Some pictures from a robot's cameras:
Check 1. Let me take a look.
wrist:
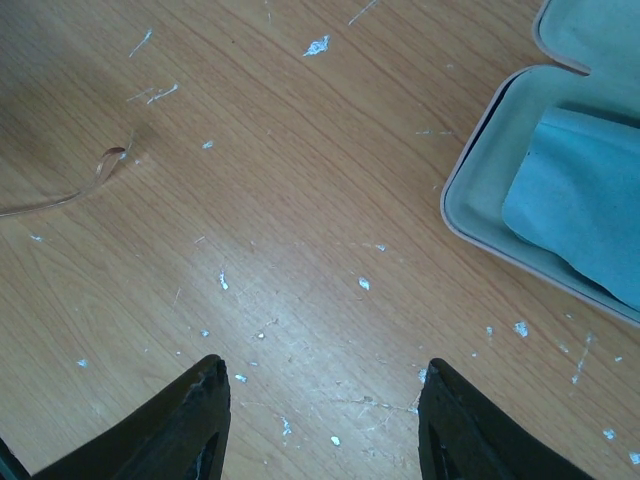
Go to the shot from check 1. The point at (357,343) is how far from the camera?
The distance from the camera to the point at (357,343) is 18.2 centimetres.
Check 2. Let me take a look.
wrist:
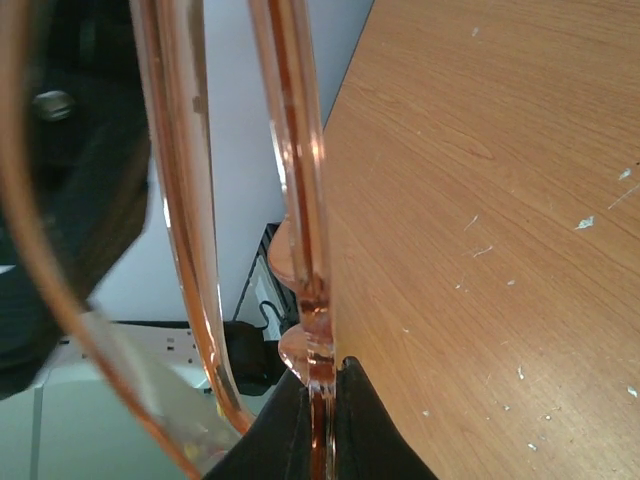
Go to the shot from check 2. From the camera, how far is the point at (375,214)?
Along the camera's viewing axis, the point at (375,214) is 48.0 centimetres out.
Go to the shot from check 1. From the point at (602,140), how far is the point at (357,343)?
The distance from the point at (602,140) to the point at (357,343) is 12.4 centimetres.
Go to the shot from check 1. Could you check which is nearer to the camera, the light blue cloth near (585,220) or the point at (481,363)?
Of the point at (481,363) and the light blue cloth near (585,220), the one nearer the lens is the light blue cloth near (585,220).
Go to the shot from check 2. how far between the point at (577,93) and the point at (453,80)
The point at (453,80) lies at a distance from the point at (577,93) of about 13.2 centimetres.
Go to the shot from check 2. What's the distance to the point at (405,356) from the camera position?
Relative to the camera, the point at (405,356) sits at a depth of 40.7 centimetres.
